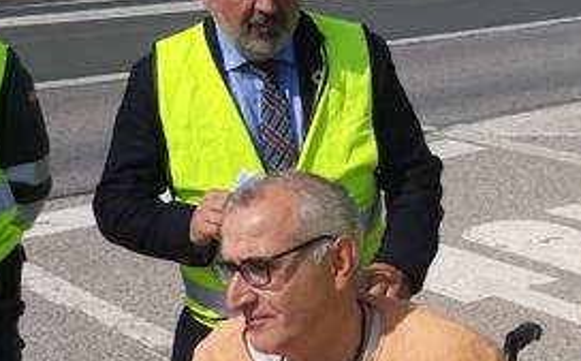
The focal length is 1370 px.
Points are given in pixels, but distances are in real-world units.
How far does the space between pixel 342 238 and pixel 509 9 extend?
16686 millimetres

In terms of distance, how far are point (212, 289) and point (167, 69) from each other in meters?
0.56

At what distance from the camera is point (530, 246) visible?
768 cm

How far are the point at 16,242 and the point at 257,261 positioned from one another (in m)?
1.19

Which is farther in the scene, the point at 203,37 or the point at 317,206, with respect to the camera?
the point at 203,37

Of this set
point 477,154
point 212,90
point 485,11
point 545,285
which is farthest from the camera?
point 485,11

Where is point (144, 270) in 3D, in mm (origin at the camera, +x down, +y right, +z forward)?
(492, -800, 7508)

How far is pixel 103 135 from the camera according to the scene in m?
11.1

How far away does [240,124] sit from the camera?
11.0ft

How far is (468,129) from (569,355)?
16.8 ft

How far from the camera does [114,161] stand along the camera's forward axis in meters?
3.55

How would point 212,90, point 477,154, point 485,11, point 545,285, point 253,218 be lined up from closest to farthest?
point 253,218
point 212,90
point 545,285
point 477,154
point 485,11

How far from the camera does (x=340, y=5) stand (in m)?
19.6

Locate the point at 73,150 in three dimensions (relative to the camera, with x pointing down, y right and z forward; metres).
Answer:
(-0.23, -1.66, 10.62)

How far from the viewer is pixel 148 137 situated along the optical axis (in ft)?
11.5

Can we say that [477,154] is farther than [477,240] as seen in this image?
Yes

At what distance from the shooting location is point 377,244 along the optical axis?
3630 millimetres

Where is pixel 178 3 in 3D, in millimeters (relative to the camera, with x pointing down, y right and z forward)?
(-2636, -1666, 20685)

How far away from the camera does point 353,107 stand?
3458 millimetres

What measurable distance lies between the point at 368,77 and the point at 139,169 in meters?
0.63

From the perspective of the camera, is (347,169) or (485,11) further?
(485,11)

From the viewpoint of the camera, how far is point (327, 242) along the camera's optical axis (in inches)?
101

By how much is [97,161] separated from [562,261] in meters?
4.12
